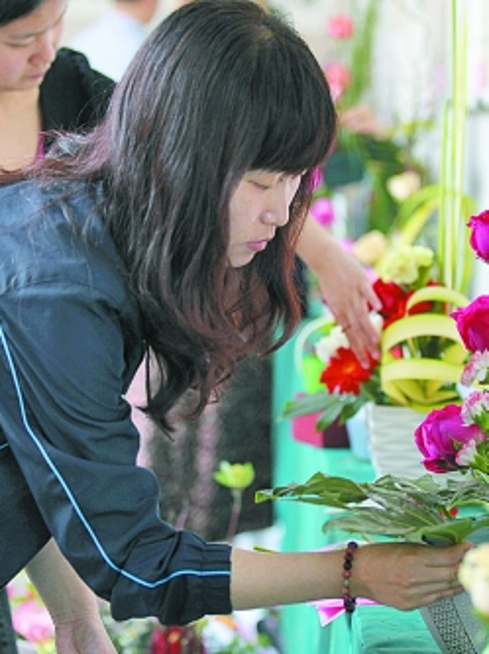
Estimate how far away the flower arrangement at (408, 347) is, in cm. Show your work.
Edge pixels: (400, 244), (401, 407)
Real span ≈ 21.4 cm
Span in the image = √((401 - 400)² + (407 - 244)²) = 163 px
Focal length ≈ 2440 px
Distance = focal length × real span / span in the image = 2440 × 21.4 / 163 = 320.3 cm
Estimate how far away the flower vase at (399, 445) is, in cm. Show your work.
Edge pixels: (395, 406), (395, 476)
Real span ≈ 8.5 cm
Span in the image = 476 - 406 = 70 px
Distance = focal length × real span / span in the image = 2440 × 8.5 / 70 = 296.3 cm
